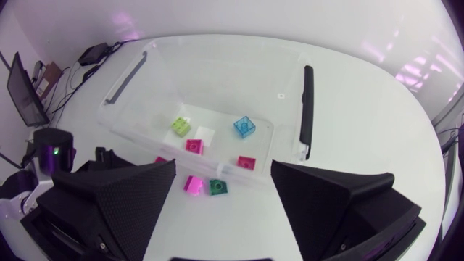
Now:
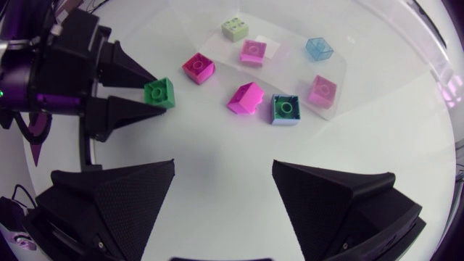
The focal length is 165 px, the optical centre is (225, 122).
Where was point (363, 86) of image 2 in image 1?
[290, 142]
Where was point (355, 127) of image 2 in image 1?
hidden
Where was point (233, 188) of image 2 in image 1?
[198, 237]
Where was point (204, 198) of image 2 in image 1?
[182, 244]
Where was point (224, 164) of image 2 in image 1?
[189, 224]
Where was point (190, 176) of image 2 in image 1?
[172, 233]
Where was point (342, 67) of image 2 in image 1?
[268, 133]
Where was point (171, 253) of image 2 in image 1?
out of view
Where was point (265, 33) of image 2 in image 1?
[204, 123]
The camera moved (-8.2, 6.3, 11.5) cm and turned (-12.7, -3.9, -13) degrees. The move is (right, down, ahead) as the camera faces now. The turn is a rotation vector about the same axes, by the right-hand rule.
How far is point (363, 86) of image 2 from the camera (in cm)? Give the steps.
Same point in image 1: (290, 142)
Lens distortion: too large to triangulate
Depth by eye ≈ 20.0 cm
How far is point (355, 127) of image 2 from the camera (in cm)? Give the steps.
Same point in image 1: hidden, so can't triangulate
Depth by eye ≈ 18.2 cm
